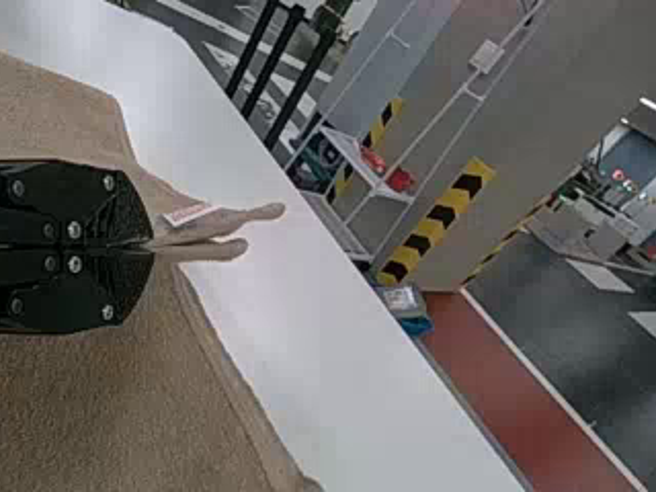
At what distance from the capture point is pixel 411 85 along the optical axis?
236.2cm

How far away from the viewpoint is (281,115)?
2304 mm

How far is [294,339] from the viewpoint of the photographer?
0.354 meters

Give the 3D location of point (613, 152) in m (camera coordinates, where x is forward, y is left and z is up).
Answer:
(8.528, -5.295, 1.739)

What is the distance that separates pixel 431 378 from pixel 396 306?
170.5cm

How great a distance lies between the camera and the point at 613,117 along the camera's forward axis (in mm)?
2324

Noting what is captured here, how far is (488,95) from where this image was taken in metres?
2.017

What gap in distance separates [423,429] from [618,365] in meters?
4.104

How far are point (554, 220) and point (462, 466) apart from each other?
633.4cm

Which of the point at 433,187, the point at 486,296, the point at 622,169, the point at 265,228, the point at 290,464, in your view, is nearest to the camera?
the point at 290,464

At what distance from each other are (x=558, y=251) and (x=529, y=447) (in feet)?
15.707

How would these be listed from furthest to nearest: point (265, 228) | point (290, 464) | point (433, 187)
point (433, 187), point (265, 228), point (290, 464)

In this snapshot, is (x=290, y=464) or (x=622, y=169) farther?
(x=622, y=169)

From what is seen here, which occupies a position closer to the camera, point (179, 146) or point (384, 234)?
point (179, 146)

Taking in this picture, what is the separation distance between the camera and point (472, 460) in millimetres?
362

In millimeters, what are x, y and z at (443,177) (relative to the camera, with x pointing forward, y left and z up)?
(2172, -551, 331)

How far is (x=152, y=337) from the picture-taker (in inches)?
10.31

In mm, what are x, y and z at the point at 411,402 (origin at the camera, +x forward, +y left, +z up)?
(375, -68, -131)

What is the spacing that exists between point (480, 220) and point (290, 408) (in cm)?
225.1

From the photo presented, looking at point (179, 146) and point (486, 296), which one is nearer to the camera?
point (179, 146)

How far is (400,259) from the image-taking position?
232.8cm

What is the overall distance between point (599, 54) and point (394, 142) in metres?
0.959

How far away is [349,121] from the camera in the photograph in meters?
2.631
